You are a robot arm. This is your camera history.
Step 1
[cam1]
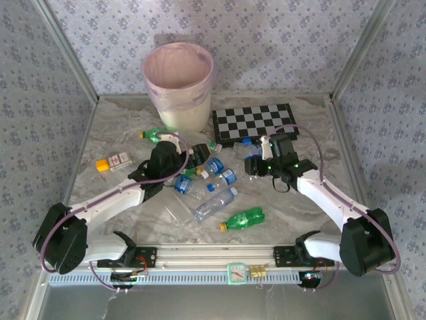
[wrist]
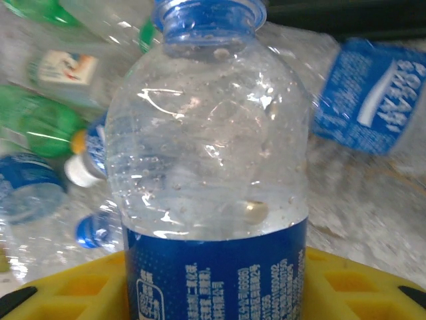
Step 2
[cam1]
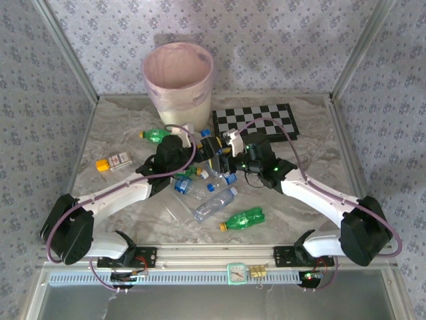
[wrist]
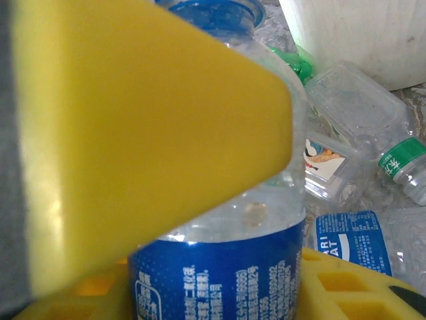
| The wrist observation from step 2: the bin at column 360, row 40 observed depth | 26 cm. |
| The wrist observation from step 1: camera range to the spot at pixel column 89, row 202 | 27 cm. |
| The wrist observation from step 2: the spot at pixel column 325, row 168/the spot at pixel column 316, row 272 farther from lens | The spot at pixel column 325, row 168. |
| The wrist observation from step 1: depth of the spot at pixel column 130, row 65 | 24 cm. |
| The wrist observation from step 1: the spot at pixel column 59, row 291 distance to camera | 6 cm. |
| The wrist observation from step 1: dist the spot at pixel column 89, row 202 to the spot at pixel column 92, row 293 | 23 cm. |
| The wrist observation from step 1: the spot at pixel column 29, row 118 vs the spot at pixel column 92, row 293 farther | The spot at pixel column 29, row 118. |
